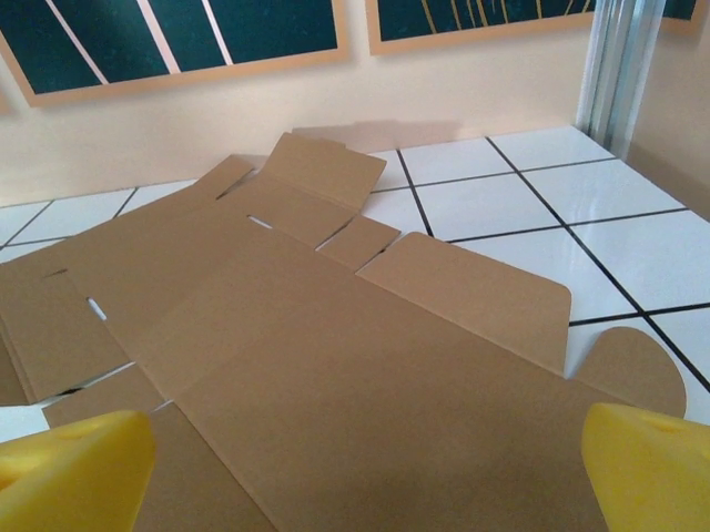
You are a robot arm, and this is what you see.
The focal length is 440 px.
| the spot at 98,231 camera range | 42.4 cm. |
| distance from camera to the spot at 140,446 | 9.0 cm. |
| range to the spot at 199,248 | 37.2 cm. |
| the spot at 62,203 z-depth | 49.2 cm. |
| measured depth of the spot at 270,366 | 25.4 cm. |
